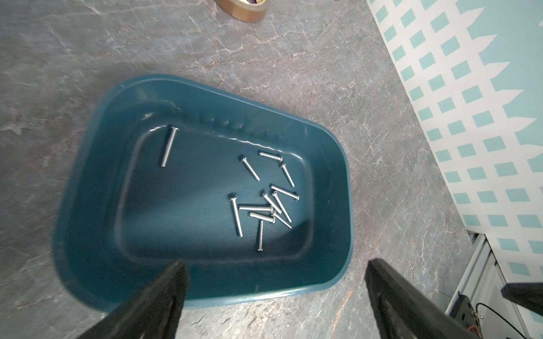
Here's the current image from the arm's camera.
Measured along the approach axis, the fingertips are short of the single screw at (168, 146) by 12 cm.
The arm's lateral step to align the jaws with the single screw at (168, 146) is 11 cm to the left.
